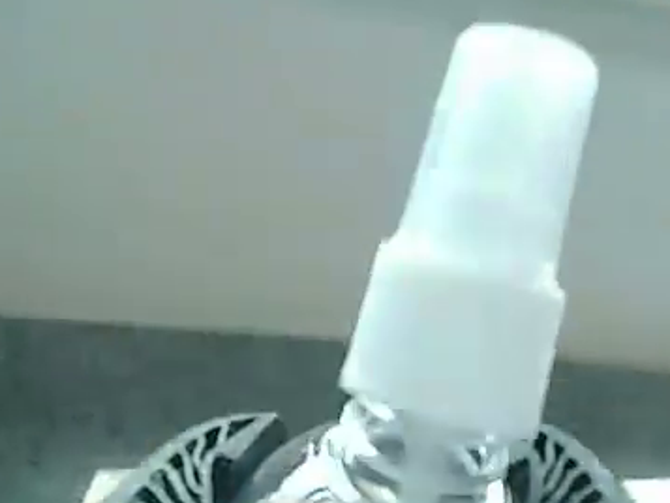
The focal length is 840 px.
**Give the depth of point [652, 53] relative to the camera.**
About 455 millimetres from the camera.

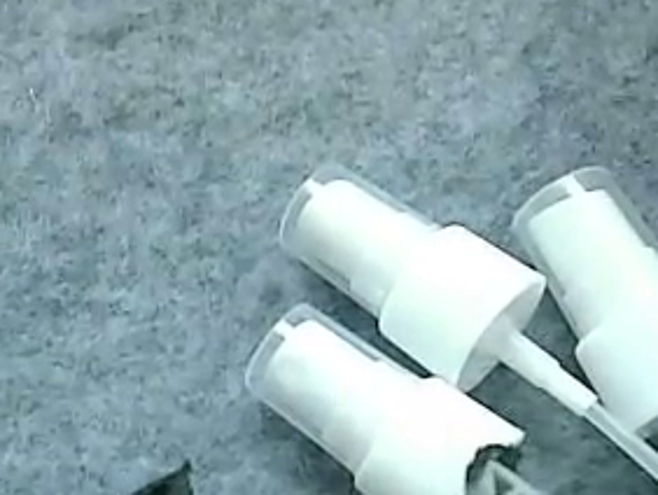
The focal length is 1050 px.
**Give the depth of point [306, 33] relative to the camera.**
About 210 millimetres from the camera.

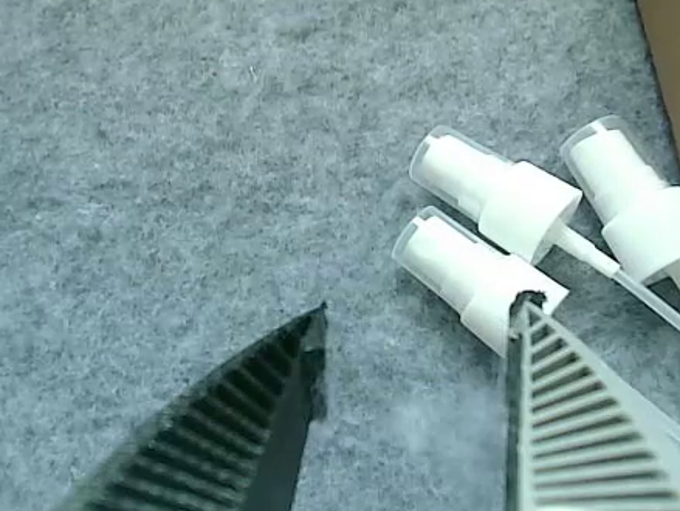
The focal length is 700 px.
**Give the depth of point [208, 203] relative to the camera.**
About 205 millimetres from the camera.

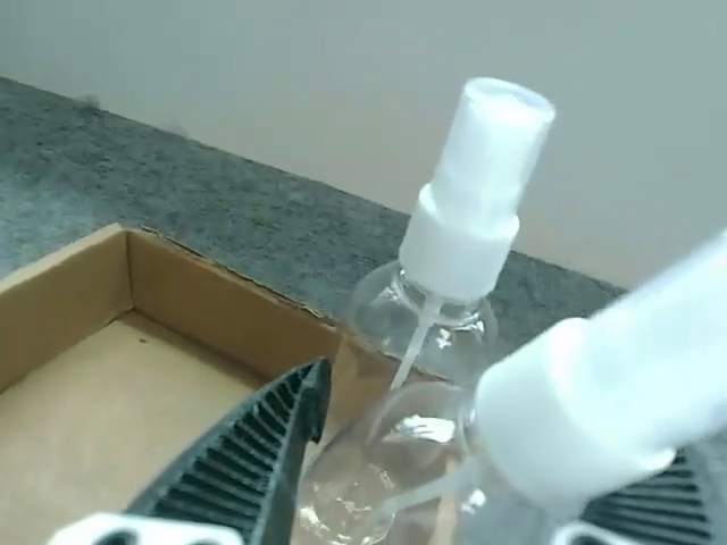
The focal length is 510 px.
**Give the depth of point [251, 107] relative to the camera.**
About 333 millimetres from the camera.

